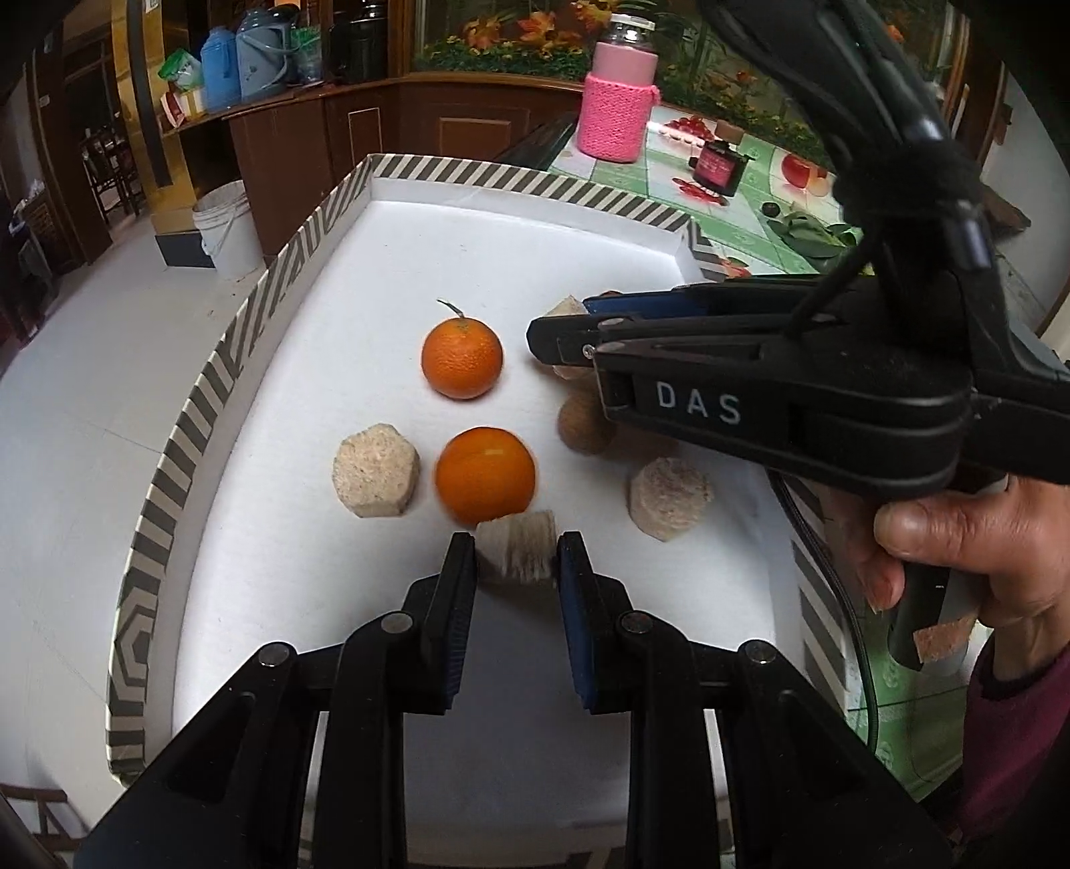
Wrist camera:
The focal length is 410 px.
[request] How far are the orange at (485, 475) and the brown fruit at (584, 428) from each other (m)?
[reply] 0.045 m.
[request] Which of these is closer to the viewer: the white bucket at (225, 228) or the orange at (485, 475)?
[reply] The orange.
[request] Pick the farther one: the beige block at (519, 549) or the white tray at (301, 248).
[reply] The white tray.
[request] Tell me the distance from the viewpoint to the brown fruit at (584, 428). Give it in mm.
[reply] 146 mm.
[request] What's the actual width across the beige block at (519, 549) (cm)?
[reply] 2.2 cm.
